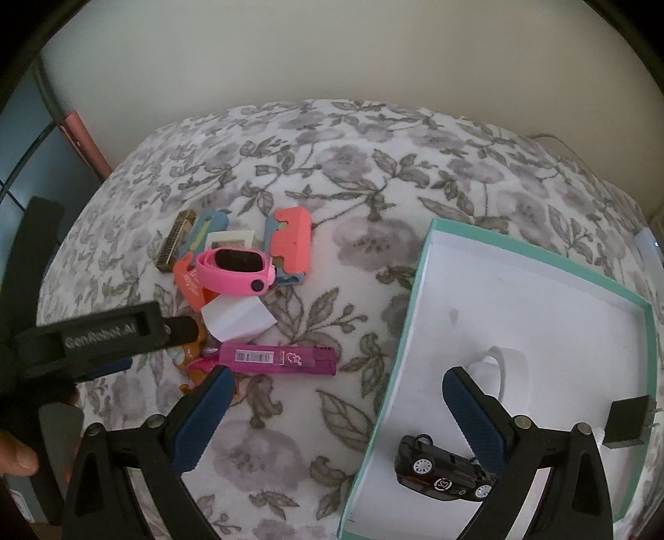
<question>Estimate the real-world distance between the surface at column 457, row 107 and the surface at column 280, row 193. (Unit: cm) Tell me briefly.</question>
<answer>Straight line: 33.8 cm.</answer>
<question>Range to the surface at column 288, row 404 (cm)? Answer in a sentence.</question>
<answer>It's about 16.5 cm away.</answer>
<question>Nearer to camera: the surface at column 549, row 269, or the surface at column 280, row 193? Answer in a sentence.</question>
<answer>It's the surface at column 549, row 269.</answer>
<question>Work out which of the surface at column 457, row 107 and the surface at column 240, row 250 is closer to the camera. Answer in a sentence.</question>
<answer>I'd say the surface at column 240, row 250.</answer>
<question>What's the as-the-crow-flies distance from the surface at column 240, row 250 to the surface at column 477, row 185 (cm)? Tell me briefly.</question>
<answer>Best guess: 24.3 cm.</answer>
